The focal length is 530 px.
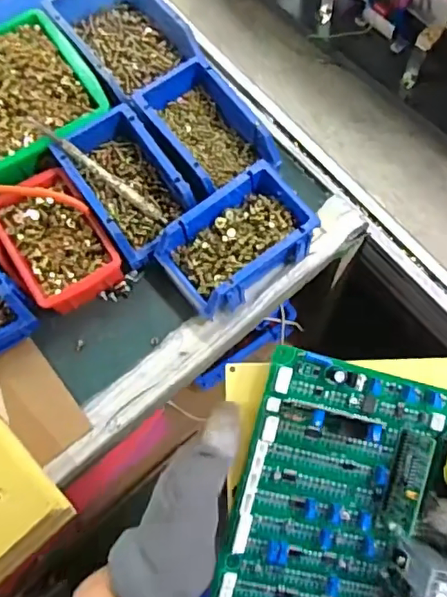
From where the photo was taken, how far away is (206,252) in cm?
60.8

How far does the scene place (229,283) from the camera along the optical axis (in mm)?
558

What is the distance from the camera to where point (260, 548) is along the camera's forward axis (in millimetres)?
341

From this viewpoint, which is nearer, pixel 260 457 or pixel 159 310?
pixel 260 457

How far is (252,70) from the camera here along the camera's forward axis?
2.445 ft

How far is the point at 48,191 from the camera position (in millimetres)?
632

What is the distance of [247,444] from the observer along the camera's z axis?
1.145ft

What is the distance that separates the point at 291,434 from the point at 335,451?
0.109 feet

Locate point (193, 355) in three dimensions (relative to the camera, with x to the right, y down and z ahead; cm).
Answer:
(-3.2, 6.6, 60.2)

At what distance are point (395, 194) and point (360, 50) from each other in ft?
0.79

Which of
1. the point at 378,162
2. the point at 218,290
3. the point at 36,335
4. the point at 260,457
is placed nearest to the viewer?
the point at 260,457

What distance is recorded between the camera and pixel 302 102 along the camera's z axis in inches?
28.40

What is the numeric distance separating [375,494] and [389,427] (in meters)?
0.05

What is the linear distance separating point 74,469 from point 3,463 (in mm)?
69

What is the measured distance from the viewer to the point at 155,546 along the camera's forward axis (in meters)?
0.31

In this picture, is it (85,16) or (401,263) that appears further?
(85,16)

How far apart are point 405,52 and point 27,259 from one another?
1.855ft

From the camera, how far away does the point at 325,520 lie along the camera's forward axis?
1.127ft

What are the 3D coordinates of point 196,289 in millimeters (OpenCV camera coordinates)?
(-28, -8, 600)

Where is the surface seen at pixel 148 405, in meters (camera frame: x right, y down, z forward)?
(-0.079, 0.118, 0.587)

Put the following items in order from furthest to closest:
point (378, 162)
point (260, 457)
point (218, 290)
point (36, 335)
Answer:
point (378, 162), point (36, 335), point (218, 290), point (260, 457)

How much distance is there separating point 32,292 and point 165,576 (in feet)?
1.19

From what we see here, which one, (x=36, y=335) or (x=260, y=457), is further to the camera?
(x=36, y=335)
